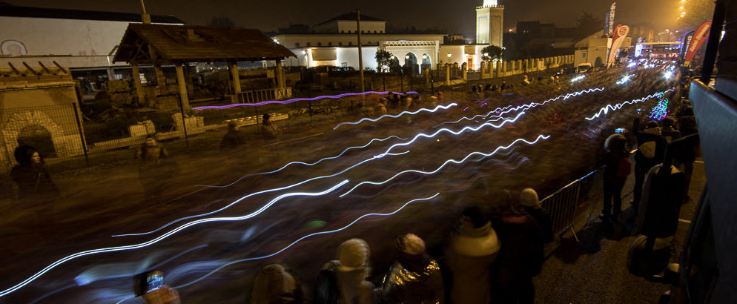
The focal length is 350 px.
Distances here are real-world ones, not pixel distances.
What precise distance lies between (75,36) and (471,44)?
198ft

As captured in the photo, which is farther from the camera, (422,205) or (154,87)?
(154,87)

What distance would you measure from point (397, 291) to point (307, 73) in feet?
112

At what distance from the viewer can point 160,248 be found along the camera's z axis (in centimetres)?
564

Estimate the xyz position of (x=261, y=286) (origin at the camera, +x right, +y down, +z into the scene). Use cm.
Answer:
(-82, 103, 266)

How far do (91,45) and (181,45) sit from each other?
3390 centimetres

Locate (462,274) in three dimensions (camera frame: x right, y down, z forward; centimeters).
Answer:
(89, 117, 339)

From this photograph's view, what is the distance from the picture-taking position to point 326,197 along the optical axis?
761cm

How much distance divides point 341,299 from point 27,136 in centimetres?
1393

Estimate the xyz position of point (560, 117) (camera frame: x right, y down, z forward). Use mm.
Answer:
(8606, -1552, 16029)

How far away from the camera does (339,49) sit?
167 ft

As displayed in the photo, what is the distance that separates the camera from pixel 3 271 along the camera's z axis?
505cm

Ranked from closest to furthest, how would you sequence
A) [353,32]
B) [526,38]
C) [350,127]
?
[350,127] → [353,32] → [526,38]

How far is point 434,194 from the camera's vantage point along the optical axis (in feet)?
25.0

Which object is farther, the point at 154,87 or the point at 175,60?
the point at 154,87

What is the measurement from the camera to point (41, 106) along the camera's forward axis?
11077 millimetres

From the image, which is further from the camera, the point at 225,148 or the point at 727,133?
the point at 225,148

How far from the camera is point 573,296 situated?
4.31 meters

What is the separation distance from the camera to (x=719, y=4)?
9.42 feet

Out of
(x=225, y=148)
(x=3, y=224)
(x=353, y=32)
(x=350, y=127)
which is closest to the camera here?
(x=3, y=224)

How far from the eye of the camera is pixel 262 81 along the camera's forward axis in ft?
95.2

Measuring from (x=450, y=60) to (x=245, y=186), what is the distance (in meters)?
59.5

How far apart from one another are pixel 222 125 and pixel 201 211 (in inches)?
370
